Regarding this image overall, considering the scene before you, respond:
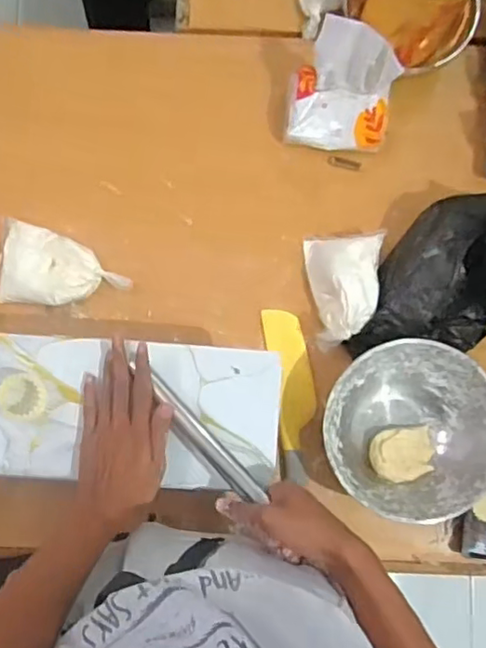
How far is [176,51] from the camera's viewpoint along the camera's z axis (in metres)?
0.911

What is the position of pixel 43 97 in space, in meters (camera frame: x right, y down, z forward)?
(-0.283, -0.313, 0.880)

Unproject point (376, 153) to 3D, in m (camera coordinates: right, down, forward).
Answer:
(0.175, -0.221, 0.876)

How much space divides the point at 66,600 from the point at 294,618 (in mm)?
204

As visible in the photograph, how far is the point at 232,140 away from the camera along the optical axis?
88.7 cm

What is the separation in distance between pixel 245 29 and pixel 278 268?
13.56 inches

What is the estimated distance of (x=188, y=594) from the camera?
0.413m

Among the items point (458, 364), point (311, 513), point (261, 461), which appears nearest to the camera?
point (311, 513)

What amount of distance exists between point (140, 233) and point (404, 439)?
451mm

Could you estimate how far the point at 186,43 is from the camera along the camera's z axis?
3.005 ft

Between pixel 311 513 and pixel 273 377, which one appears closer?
pixel 311 513

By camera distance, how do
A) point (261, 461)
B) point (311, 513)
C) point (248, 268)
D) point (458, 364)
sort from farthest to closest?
point (248, 268), point (458, 364), point (261, 461), point (311, 513)

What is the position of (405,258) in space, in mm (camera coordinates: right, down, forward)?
(203, -76, 808)

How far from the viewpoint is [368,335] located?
82.3 centimetres

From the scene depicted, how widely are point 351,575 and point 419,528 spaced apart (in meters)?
0.310

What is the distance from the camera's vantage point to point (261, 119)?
0.896 metres

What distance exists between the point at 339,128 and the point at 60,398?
508 millimetres

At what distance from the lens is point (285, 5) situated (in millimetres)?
930

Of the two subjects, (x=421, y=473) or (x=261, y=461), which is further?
(x=421, y=473)

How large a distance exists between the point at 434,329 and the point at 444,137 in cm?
27.0

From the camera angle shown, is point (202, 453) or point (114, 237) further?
point (114, 237)

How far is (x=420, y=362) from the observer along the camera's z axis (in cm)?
79.5

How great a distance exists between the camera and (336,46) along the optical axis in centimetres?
79.5
